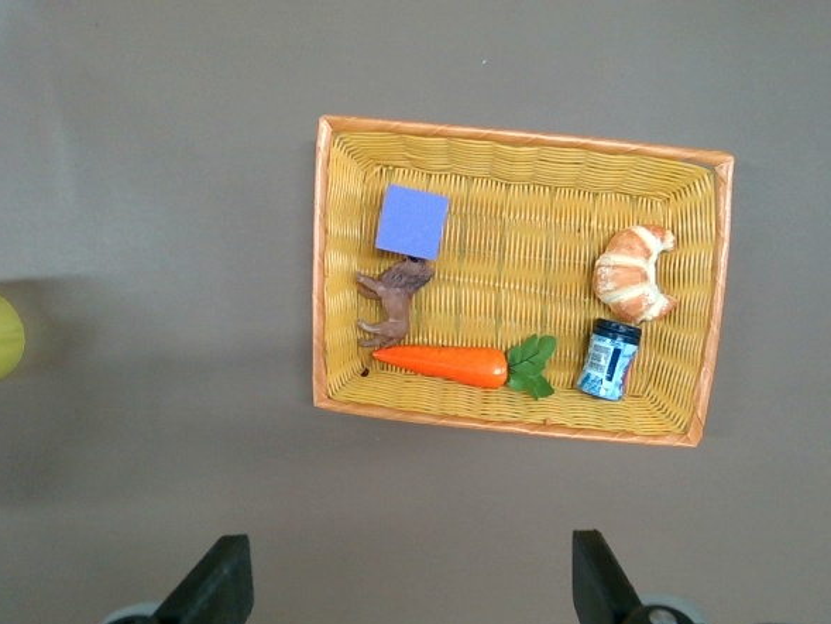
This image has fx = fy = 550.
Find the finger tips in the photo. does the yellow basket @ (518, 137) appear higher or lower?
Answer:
higher
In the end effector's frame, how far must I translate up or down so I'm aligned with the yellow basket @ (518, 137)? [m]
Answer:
up: 0.206 m
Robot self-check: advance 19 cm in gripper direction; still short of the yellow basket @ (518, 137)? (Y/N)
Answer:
Y
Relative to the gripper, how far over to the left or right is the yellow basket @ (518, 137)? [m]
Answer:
right: 0.077 m
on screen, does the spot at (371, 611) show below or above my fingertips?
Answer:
below
